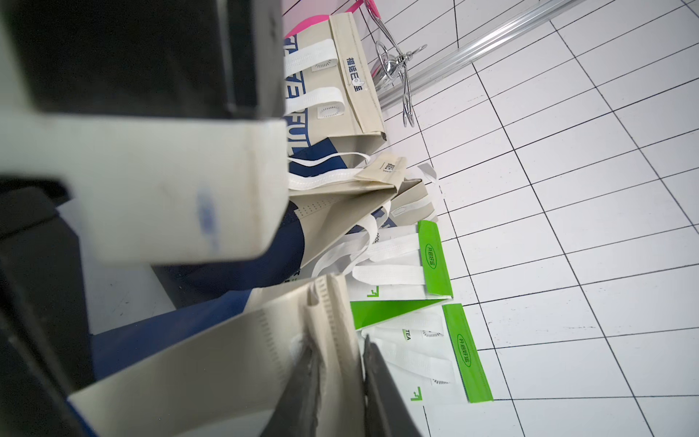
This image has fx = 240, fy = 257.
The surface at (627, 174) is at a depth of 42.9 centimeters.
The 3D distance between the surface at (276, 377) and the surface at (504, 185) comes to 57.7 centimeters.
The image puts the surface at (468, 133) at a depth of 58.0 centimeters.
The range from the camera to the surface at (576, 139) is 47.7 centimeters.
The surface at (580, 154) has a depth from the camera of 46.8 centimeters.
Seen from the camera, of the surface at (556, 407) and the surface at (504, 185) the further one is the surface at (504, 185).
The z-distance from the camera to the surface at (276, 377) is 9.5 centimeters.
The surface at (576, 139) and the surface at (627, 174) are 9.7 centimeters apart.
